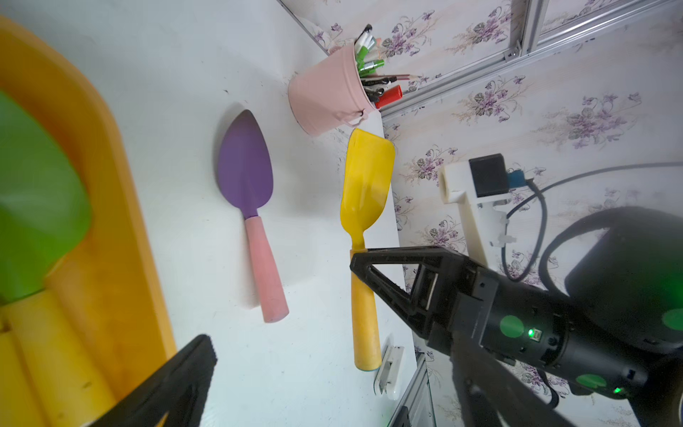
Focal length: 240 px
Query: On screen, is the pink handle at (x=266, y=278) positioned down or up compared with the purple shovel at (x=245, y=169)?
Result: Down
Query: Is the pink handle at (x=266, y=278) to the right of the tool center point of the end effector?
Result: No
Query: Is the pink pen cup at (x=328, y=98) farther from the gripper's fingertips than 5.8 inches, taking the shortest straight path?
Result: Yes
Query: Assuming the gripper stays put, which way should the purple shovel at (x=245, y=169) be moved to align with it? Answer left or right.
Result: Right
